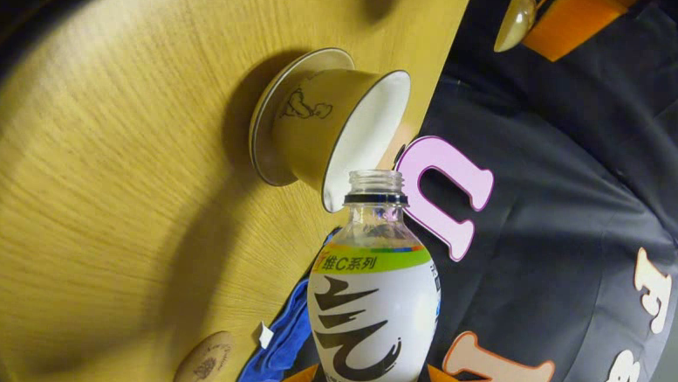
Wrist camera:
(1) How far is the bottle at (374, 326) from me, looking through this camera? Use millimeters.
Solution: 83 millimetres
(2) How far is the surface at (530, 175) from me, looking through this camera? Use millimeters.
Solution: 643 millimetres
(3) How far is the surface at (482, 127) from me, looking through this camera? Use millimeters.
Solution: 728 millimetres
(4) How far is the surface at (520, 199) from me, looking through this camera? Use millimeters.
Solution: 635 millimetres
(5) How far is the surface at (240, 105) from me, looking through this camera? Use millimeters.
Solution: 116 millimetres
(6) How far is the surface at (456, 285) from me, looking through this camera? Use millimeters.
Solution: 612 millimetres
